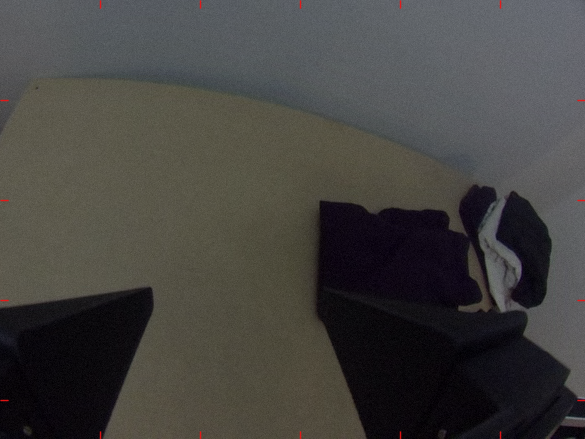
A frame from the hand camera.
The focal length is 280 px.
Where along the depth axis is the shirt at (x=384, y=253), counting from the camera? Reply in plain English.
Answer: 396 mm from the camera.
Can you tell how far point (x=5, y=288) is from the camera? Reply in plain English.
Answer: About 195 mm from the camera.
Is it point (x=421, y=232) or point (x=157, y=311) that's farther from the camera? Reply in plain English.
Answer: The farther one is point (x=421, y=232).
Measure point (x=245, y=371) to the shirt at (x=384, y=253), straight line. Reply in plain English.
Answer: About 248 mm apart.
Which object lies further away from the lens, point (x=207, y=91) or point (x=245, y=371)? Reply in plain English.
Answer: Farther: point (x=207, y=91)
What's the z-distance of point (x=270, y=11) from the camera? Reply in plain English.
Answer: About 339 mm from the camera.
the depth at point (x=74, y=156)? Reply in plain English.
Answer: 296 mm, roughly.
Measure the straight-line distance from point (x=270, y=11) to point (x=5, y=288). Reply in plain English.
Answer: Estimated: 532 mm.
